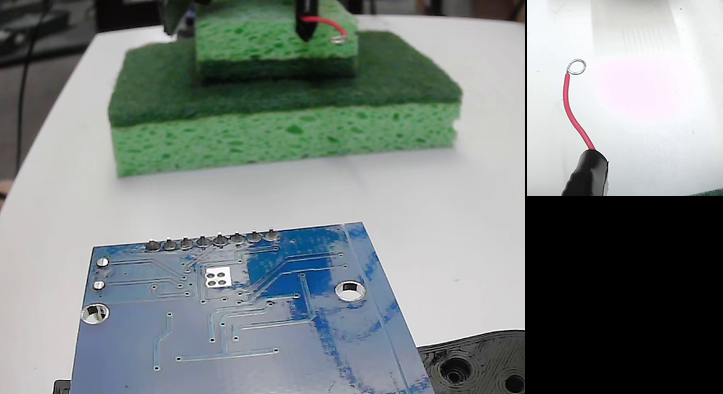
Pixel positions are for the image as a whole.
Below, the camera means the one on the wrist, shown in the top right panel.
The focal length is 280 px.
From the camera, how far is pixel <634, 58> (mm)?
363 millimetres
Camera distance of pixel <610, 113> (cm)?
32.7 centimetres
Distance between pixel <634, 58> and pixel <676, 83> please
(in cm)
6.4 centimetres
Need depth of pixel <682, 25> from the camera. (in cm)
39.7 centimetres
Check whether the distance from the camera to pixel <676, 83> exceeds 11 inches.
yes
